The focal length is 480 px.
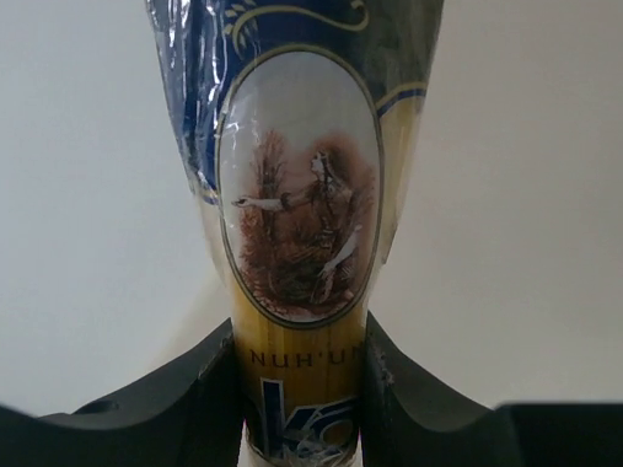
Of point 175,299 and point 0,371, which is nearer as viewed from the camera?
point 175,299

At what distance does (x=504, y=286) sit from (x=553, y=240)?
5.4cm

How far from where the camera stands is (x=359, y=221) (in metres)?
0.098

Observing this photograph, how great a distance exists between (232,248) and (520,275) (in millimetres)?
346

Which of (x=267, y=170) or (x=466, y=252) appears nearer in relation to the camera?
(x=267, y=170)

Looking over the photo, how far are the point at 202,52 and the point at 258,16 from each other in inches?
0.44

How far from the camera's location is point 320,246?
97 millimetres

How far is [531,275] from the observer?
38.8cm

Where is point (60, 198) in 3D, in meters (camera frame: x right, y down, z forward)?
(-0.198, -0.027, 0.385)

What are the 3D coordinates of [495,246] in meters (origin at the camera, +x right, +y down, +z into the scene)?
(0.146, 0.010, 0.377)

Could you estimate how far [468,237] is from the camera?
37.5 cm

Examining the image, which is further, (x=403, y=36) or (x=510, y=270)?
(x=510, y=270)

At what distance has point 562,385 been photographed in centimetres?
44.2

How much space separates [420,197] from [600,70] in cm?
14.1

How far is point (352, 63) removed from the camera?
0.279 feet

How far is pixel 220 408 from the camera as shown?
0.097m

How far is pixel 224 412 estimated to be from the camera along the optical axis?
101 millimetres

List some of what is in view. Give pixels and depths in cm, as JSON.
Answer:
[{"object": "pasta bag", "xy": [299, 172], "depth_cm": 9.1}]
